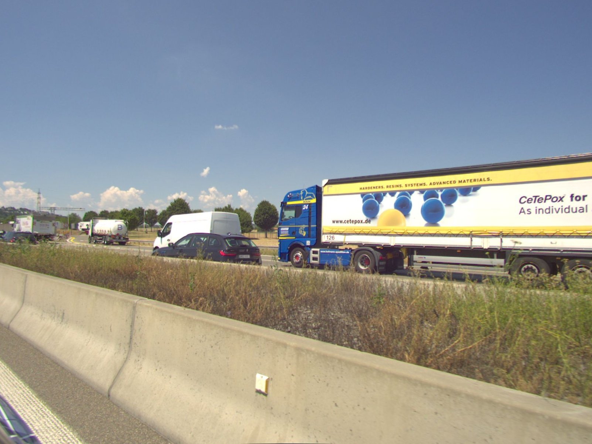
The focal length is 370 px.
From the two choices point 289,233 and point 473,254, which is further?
point 289,233

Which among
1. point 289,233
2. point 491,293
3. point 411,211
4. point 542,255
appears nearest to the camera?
point 491,293

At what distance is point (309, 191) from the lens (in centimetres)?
1745

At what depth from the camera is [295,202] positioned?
58.1 feet

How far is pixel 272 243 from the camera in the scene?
1097cm

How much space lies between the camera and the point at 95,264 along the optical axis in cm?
677

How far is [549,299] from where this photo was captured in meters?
9.05

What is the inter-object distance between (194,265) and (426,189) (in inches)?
378

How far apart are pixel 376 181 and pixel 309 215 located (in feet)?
12.2

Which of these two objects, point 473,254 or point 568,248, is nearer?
point 568,248

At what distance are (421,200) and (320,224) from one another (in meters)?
4.72

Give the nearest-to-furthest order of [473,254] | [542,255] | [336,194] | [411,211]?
[542,255] → [473,254] → [411,211] → [336,194]

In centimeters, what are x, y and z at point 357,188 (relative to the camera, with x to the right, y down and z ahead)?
(259, -139, 1559)

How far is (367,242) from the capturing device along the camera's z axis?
1515 cm

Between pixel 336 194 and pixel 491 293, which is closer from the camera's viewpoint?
pixel 491 293

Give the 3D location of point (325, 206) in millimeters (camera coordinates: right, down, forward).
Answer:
(1305, -679, 16609)

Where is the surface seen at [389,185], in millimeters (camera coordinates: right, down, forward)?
(3714, -1402, 14669)

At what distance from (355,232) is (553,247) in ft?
22.4

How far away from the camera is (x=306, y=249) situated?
16.9 m

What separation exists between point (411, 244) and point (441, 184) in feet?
7.80

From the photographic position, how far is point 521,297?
9.30 meters

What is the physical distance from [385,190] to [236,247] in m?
7.03

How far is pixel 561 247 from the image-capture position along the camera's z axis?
11.0 m
